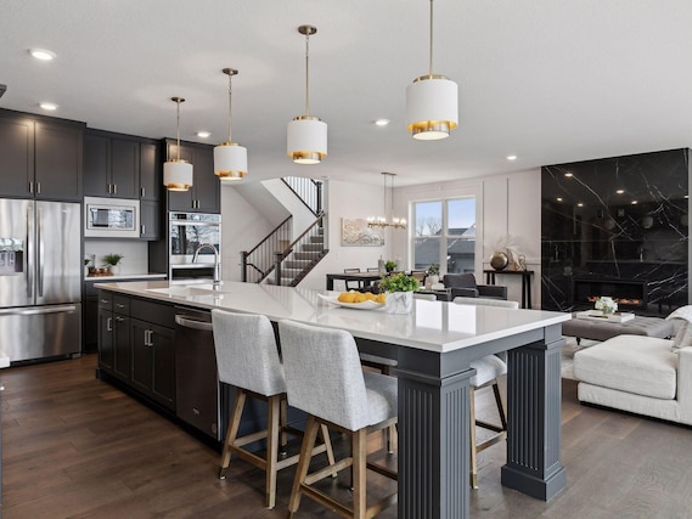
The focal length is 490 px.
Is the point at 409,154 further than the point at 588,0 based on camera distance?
Yes

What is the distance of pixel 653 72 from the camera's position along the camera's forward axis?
158 inches

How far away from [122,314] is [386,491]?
8.71 ft

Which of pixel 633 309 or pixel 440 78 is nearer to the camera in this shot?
pixel 440 78

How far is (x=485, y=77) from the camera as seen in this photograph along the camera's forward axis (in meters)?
4.11

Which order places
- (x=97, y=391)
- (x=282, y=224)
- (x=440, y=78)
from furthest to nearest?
(x=282, y=224)
(x=97, y=391)
(x=440, y=78)

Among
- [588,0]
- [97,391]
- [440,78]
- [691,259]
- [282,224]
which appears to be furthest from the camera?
[282,224]

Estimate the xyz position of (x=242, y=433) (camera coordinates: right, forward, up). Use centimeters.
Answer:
(-60, 283, -101)

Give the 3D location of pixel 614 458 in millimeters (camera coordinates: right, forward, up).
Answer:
(1563, 2866, -1161)

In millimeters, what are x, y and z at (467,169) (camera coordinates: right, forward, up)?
(2171, 8766, 1607)

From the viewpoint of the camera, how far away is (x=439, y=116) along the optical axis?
2386 millimetres

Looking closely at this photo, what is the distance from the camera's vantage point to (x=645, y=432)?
3307mm

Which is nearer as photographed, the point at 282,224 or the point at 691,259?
the point at 691,259

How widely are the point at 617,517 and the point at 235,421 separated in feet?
6.12

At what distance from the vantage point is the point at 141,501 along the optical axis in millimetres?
2336

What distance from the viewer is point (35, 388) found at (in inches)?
165

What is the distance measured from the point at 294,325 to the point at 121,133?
498cm

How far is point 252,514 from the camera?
2.22m

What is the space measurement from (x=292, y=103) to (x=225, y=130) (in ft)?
4.50

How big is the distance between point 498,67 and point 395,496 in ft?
10.8

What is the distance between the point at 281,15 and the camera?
3.02 metres

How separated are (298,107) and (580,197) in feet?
17.6

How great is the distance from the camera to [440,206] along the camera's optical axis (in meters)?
10.6
